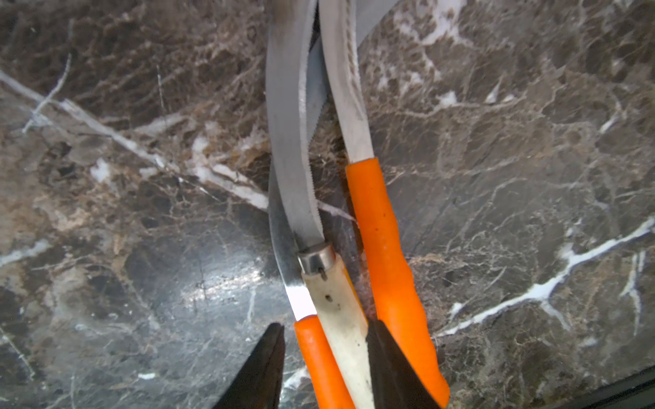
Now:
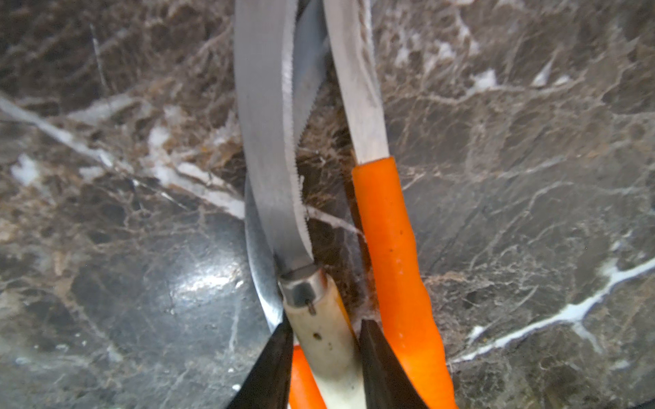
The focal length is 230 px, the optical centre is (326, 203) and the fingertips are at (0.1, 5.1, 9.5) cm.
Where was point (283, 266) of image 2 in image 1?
[301, 244]
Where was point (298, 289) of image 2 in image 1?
[313, 260]
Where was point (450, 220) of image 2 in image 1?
[427, 209]
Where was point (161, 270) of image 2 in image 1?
[196, 250]
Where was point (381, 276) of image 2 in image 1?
[370, 253]
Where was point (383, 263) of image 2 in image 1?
[371, 240]
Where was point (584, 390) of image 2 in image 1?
[558, 366]
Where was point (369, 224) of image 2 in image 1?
[359, 209]
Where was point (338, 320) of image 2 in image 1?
[345, 285]
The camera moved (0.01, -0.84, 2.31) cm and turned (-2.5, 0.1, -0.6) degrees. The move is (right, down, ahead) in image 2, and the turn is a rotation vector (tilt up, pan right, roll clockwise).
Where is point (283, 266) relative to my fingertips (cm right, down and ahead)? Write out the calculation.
In image 1: (301, 244)
Lens distortion: small
Corrected for the turn = (301, 244) rotated by (2.5, -0.1, 0.6) degrees = (300, 233)
Disparity in y = 233 − 266 = -33 px
Pixels from centre = 233 − 203 = 30 px
Depth = (focal length × move down − pixels from centre × move ahead) ÷ disparity = (230 × (-0.84) − 30 × 2.31) ÷ (-33) = (-193.2 − 69.3) ÷ (-33) = -262.5 ÷ (-33) = 8.0 cm
Right of the camera ≈ -1.5 cm
Down from the camera ≈ 2.0 cm
Offset = (right, down, depth) − fingertips = (-1.5, 2.0, 8.0) − (0.1, 5.1, 9.5) = (-1.6, -3.1, -1.5) cm
Between the fingers? no
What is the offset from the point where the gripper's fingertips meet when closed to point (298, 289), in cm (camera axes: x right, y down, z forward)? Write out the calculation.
In image 1: (313, 260)
Lens distortion: small
Corrected for the turn = (313, 260) rotated by (2.5, -0.1, 0.6) degrees = (312, 249)
Disparity in y = 249 − 289 = -40 px
Pixels from centre = 249 − 203 = 46 px
Depth = (focal length × move down − pixels from centre × move ahead) ÷ disparity = (230 × (-0.84) − 46 × 2.31) ÷ (-40) = (-193.2 − 106.26) ÷ (-40) = -299.46 ÷ (-40) = 7.5 cm
Right of the camera ≈ -0.9 cm
Down from the camera ≈ 2.6 cm
Offset = (right, down, depth) − fingertips = (-0.9, 2.6, 7.5) − (0.1, 5.1, 9.5) = (-1.0, -2.5, -2.0) cm
Between the fingers? no
